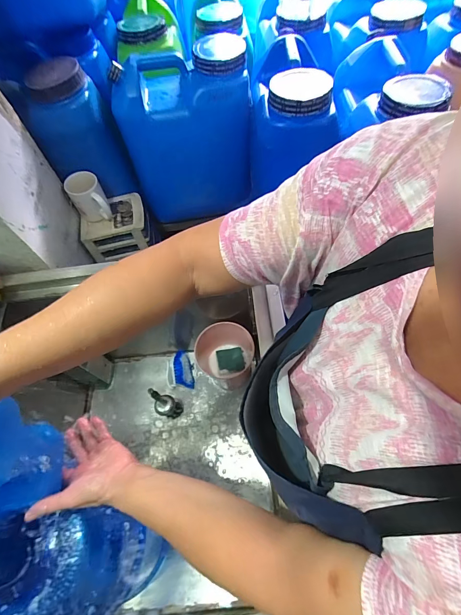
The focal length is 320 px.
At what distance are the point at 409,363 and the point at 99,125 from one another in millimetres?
816

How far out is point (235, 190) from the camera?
93.9 centimetres

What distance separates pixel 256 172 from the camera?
0.75 metres

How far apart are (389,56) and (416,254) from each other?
776 mm

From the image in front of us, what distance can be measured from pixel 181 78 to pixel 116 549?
3.117 feet

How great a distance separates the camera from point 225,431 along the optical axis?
34.60 inches

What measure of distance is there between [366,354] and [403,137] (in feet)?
0.53

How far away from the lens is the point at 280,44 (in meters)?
0.74

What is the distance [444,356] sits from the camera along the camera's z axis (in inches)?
7.74

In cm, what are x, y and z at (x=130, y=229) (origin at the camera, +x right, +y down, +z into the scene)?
(-25.9, -20.2, 83.4)

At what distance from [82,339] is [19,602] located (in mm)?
402

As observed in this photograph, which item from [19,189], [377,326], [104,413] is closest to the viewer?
[377,326]

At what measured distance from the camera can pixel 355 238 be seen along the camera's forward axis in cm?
24.5

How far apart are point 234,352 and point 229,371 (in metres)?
0.06

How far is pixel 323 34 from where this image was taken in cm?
82.7

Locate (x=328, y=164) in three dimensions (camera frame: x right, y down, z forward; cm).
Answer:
(7.9, -11.5, 25.6)

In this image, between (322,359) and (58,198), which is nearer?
(322,359)

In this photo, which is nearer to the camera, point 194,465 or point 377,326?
point 377,326

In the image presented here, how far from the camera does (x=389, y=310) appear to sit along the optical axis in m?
0.22

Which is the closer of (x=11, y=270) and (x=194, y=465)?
(x=11, y=270)

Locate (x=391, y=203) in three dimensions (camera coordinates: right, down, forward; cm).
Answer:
(11.6, -7.5, 22.7)

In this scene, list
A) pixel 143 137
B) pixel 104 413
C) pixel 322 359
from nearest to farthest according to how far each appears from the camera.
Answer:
pixel 322 359 < pixel 143 137 < pixel 104 413

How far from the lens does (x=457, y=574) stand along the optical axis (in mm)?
161
